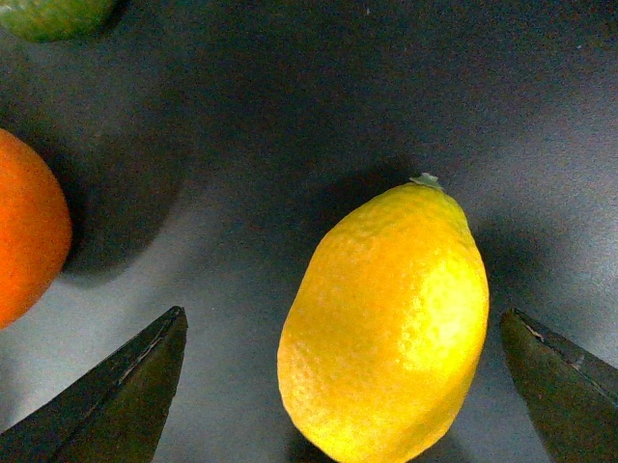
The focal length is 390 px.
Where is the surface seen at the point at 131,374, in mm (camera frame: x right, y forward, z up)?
(-34, 74, -27)

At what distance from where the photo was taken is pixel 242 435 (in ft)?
0.52

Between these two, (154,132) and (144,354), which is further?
(154,132)

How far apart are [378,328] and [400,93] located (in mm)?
73

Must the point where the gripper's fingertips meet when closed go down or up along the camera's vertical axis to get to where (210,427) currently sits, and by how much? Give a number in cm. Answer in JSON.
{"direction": "down", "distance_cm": 6.1}

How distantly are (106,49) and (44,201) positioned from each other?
64mm

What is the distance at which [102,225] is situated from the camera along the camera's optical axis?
0.17 metres

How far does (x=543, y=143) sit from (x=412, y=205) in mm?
49

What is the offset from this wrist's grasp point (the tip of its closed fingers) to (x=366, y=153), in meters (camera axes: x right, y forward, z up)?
(0.011, 0.023, 0.049)

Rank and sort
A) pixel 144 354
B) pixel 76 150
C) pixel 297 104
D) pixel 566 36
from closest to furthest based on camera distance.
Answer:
pixel 144 354
pixel 566 36
pixel 297 104
pixel 76 150

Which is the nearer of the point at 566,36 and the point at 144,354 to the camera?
the point at 144,354

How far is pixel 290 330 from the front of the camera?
0.10 meters

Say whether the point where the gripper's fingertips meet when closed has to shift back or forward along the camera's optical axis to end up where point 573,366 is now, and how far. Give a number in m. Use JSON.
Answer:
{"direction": "back", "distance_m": 0.024}

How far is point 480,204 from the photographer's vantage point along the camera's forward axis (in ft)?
0.38

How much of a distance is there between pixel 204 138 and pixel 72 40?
70 millimetres

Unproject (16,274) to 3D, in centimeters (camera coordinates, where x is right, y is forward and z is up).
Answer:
(-10.4, 13.5, -1.4)

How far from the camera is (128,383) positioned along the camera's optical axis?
72 mm

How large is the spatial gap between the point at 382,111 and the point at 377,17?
0.03 meters

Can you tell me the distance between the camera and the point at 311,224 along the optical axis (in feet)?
0.44

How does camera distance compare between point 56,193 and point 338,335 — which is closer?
point 338,335

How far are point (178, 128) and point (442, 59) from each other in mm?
98

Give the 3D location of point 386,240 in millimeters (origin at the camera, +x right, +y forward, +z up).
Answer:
(17, 85, -1)

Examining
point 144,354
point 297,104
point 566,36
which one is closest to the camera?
point 144,354

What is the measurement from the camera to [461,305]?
0.266ft

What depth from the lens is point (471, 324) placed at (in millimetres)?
82

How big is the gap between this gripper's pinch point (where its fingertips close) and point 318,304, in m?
0.01

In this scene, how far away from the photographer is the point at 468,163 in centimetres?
11.3
